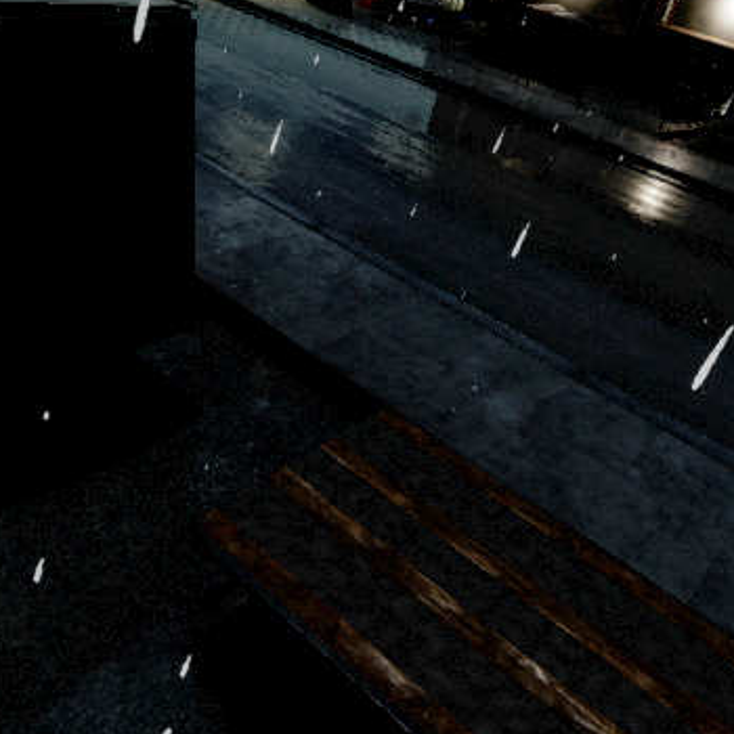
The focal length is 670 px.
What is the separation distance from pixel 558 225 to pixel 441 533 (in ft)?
35.8

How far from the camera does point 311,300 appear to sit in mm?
9398

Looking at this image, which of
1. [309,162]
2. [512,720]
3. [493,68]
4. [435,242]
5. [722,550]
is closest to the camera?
[512,720]

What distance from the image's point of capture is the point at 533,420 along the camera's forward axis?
7970 millimetres

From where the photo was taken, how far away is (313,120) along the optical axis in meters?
17.0

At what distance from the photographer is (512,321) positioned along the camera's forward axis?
34.3 feet

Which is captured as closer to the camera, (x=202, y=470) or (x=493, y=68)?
(x=202, y=470)

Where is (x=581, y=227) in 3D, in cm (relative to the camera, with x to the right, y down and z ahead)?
(453, -288, 1433)

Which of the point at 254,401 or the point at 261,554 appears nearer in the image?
the point at 261,554

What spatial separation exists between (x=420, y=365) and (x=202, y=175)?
20.3ft

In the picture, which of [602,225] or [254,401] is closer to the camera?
[254,401]

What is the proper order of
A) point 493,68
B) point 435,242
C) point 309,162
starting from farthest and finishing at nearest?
point 493,68, point 309,162, point 435,242

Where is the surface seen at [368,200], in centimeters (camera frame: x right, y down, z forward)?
(4, -319, 1348)

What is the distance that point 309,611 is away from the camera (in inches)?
156

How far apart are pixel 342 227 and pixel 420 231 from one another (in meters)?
1.48

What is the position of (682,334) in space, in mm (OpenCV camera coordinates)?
(5253, -517, 11097)

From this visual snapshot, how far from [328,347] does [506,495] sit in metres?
3.96

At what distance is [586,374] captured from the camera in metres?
9.00

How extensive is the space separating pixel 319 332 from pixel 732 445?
5660mm

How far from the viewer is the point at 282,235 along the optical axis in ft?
35.8

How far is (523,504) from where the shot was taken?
506cm

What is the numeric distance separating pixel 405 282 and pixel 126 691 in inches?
274

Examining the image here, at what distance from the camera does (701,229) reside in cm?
1558
